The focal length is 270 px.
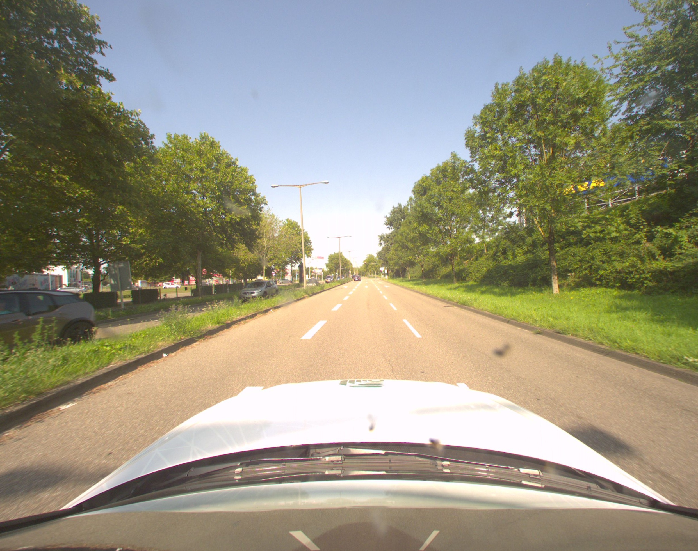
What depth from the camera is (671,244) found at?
444 inches

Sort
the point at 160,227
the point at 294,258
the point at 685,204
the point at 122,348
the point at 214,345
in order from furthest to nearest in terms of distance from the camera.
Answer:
1. the point at 294,258
2. the point at 160,227
3. the point at 685,204
4. the point at 214,345
5. the point at 122,348

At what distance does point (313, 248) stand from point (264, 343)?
48474 millimetres

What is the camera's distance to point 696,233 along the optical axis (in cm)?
961

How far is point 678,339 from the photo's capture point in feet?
14.6

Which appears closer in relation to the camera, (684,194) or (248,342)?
(248,342)

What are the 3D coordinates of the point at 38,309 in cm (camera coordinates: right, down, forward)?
(-693, 76, 635)

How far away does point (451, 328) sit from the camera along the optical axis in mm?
7936

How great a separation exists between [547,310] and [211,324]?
9.90 m

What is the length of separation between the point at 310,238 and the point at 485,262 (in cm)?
3404

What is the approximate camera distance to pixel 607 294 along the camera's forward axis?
10.7 m

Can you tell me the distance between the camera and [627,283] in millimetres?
11072

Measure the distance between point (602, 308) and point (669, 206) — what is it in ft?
39.5

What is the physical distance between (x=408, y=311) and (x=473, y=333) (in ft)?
16.6

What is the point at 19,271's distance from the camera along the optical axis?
20099 mm

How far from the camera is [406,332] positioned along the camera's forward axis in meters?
7.47

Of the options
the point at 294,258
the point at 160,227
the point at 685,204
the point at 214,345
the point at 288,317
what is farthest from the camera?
the point at 294,258

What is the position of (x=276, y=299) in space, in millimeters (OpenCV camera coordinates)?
(-4244, 1399, 16290)

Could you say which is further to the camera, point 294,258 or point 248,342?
point 294,258

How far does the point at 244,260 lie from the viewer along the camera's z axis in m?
49.6

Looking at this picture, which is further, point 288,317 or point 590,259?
point 590,259

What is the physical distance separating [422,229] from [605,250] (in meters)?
13.6

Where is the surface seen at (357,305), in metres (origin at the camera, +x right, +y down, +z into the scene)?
(0.52, 1.65, 15.00)
